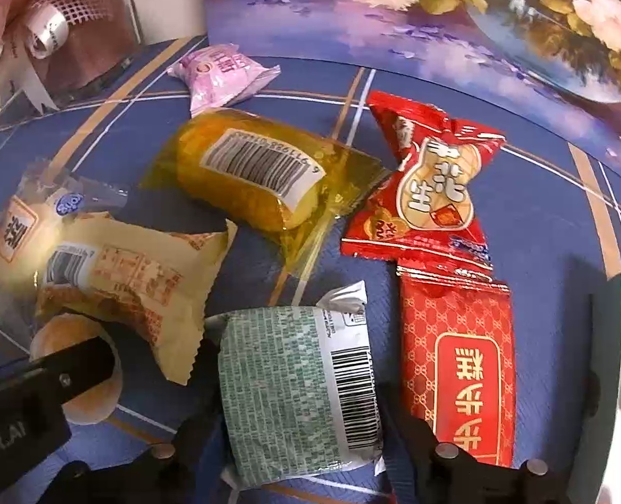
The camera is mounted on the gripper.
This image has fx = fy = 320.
Compute the depth of the point at (436, 230) in camera coordinates. In centimeters, please.
13.1 cm.
Compared to the point at (502, 482), how much farther from the lens is the point at (414, 134)? In centimeters, please.
6.6 cm.
Tell me the distance from the camera to the point at (545, 258). In centimeters, please.
15.0 cm.
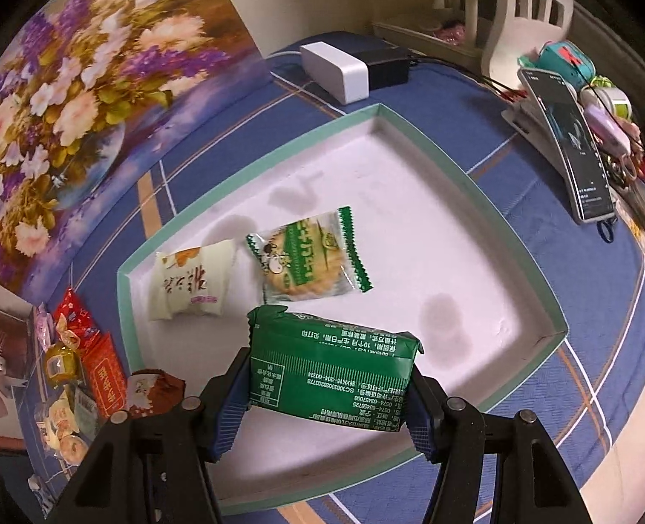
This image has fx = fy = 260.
Compute the depth of the point at (146, 88) in camera coordinates. In centimeters, please.
22.0 cm.
Compared to the point at (128, 342), how much farther from the lens is the point at (136, 182)? In centimeters, please.
12.4 cm.
Tell me the distance from the camera to the point at (316, 388). In centimeters, please.
9.1 cm.
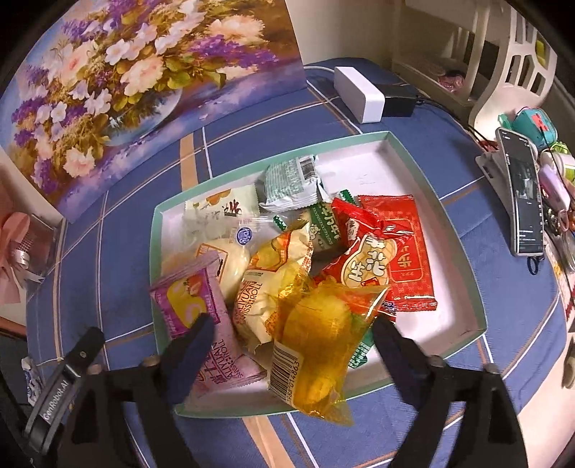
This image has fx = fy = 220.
Compute the depth of the point at (318, 221) in camera coordinates. In centimeters, please.
19.1 cm.
Tell me the distance from the camera to the point at (444, 263). In centimeters, please.
17.8 cm.
